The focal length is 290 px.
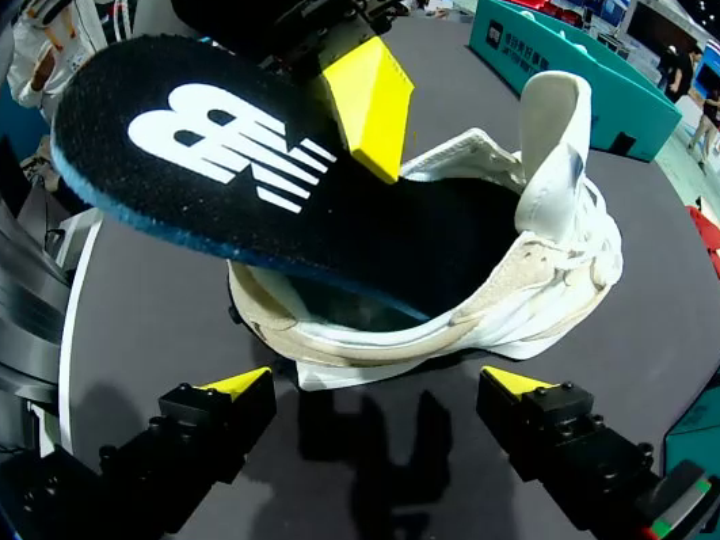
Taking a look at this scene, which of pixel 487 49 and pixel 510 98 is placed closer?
pixel 510 98

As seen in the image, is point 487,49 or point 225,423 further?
point 487,49

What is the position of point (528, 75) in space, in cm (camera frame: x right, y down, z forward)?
(25.7, -30.6, 31.4)

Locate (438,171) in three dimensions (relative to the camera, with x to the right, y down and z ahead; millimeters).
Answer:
(40, -50, 137)

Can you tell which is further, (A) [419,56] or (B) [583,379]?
(A) [419,56]

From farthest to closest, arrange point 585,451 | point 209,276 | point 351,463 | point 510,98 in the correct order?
point 510,98 > point 209,276 > point 351,463 > point 585,451

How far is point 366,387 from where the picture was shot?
179 mm

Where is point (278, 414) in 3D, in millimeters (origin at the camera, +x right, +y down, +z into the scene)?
(-56, 97, 171)

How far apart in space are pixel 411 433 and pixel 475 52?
0.671m

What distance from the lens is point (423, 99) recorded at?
0.330 m

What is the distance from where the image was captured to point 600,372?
0.168 m

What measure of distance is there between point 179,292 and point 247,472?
15.5 centimetres

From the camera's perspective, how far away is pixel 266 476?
150 mm

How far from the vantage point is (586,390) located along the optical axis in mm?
164

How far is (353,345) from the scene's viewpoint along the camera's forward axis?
109mm

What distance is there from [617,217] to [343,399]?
36.5 centimetres

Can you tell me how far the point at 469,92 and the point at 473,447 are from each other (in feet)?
1.438

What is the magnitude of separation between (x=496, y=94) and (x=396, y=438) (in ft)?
1.542

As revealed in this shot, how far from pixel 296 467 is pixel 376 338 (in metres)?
0.123

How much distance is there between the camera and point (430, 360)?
0.609 ft

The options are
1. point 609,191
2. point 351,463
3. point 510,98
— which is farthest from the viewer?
point 510,98

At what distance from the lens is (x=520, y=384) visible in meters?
0.082

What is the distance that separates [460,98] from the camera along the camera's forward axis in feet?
1.105
